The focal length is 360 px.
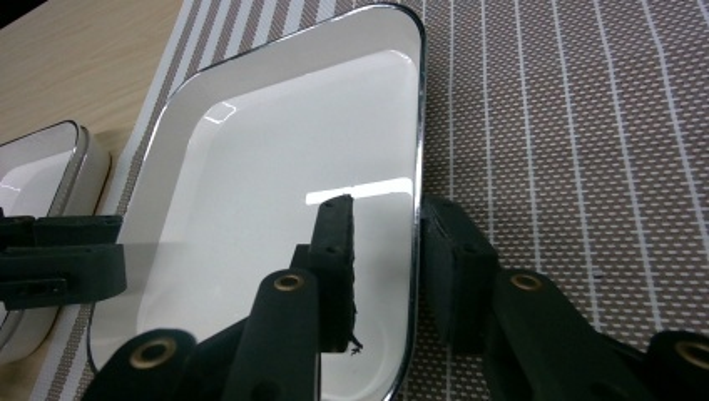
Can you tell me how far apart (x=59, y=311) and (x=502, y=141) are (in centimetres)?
24.9

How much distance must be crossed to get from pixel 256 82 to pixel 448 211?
146 millimetres

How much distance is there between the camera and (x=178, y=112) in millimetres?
198

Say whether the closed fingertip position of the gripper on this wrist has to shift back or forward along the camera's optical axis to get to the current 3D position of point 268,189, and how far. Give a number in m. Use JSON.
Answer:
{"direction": "forward", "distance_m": 0.054}

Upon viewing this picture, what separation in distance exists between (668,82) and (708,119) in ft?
0.05

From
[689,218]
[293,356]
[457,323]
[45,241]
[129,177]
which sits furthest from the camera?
[129,177]

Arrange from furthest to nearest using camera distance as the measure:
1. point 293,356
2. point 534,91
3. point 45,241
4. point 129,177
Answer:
point 129,177 → point 45,241 → point 534,91 → point 293,356

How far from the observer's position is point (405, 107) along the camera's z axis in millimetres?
138

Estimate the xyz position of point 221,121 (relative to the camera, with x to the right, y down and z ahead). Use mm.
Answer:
(-74, -44, 203)

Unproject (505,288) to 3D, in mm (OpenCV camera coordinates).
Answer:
(27, 16, 65)

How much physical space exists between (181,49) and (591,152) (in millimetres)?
264

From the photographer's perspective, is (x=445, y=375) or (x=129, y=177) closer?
(x=445, y=375)

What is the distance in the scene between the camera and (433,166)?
131mm

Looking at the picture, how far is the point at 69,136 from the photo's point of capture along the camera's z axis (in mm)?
252

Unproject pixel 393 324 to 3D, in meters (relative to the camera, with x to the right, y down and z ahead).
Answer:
(0.011, 0.033, 0.097)

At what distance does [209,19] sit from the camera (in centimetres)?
25.8

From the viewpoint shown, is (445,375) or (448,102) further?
(448,102)

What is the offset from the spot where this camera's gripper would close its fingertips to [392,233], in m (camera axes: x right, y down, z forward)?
(0.003, 0.004, -0.001)

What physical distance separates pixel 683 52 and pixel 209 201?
0.633ft

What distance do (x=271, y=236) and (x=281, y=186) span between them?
0.078 feet

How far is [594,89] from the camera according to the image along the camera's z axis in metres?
0.12

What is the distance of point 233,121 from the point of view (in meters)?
0.20

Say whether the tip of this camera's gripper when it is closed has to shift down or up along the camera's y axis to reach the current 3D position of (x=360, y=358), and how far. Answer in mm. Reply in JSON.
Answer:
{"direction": "down", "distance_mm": 36}

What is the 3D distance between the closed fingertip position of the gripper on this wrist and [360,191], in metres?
0.02

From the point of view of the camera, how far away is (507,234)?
4.49 inches

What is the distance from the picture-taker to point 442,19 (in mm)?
161

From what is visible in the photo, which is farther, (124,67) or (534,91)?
(124,67)
